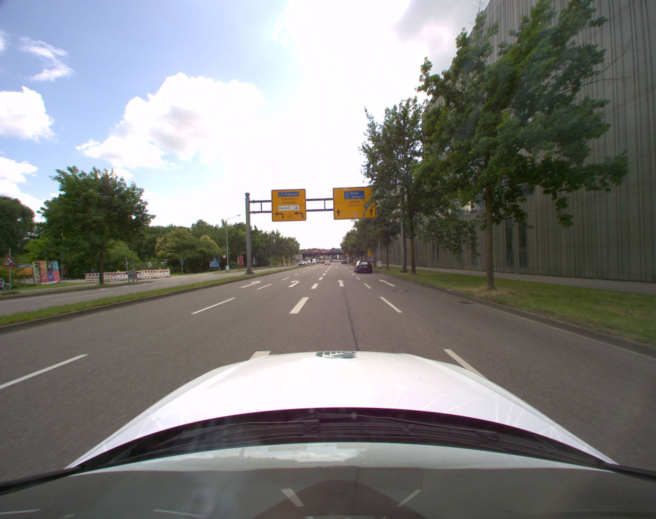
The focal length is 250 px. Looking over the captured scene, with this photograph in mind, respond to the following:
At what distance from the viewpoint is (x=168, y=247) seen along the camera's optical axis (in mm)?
46309

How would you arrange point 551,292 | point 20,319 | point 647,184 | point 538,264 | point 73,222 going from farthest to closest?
point 73,222 → point 538,264 → point 647,184 → point 551,292 → point 20,319

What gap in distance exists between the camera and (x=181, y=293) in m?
11.4

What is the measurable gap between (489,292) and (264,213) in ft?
62.8

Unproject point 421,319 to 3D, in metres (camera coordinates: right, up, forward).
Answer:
(2.24, -1.51, 6.17)

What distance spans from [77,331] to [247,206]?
18.9 meters

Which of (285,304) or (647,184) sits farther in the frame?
(647,184)

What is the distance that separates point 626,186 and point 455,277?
8.57 m

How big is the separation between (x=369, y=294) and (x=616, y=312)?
23.1 feet

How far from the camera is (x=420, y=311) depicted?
7.12 m

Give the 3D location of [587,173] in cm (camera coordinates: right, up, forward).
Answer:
(861, 281, 830)

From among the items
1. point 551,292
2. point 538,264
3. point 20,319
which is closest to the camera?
point 20,319

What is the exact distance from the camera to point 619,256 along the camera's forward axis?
1138cm

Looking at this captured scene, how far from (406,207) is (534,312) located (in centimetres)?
1396

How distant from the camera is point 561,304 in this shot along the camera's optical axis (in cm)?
696

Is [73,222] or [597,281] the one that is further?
[73,222]

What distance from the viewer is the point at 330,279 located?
1947 cm

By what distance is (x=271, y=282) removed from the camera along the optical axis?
16.8 meters

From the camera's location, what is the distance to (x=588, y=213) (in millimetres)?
12646

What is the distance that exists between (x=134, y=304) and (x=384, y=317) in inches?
344

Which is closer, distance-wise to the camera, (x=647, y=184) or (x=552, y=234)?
(x=647, y=184)

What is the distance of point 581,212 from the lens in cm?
1295

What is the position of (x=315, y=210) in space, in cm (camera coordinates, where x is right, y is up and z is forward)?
(-159, 440, 2315)
